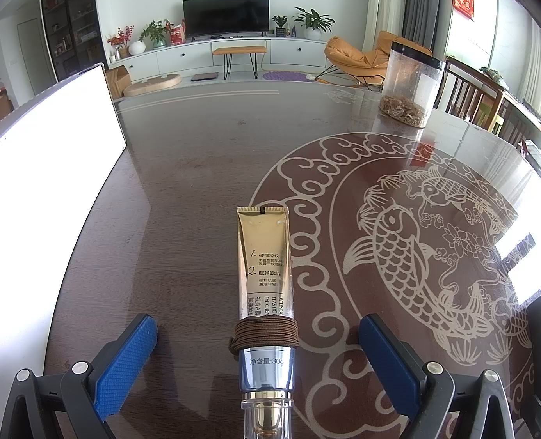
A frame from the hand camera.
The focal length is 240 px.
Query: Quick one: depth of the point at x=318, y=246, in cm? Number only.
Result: 13.8
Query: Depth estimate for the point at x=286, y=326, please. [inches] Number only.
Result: 3.0
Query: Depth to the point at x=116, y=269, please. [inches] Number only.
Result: 4.7
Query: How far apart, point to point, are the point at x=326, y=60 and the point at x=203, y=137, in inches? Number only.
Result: 102.2
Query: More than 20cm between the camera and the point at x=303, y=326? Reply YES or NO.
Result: NO.
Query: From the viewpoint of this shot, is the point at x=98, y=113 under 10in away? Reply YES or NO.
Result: YES.
